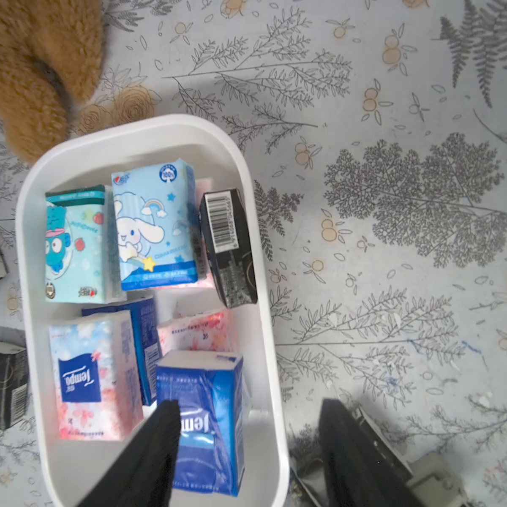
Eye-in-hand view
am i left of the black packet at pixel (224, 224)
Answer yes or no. No.
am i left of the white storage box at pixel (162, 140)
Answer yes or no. No.
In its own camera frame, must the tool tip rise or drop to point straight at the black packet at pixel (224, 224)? up
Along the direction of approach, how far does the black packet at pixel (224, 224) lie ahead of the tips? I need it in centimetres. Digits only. 8.8
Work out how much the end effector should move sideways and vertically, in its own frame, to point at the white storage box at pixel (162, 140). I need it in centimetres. 5.9 left and 6.7 up
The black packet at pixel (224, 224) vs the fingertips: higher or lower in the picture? Higher.
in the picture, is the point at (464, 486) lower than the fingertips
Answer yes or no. Yes.
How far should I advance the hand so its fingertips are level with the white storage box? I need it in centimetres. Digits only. 13.3
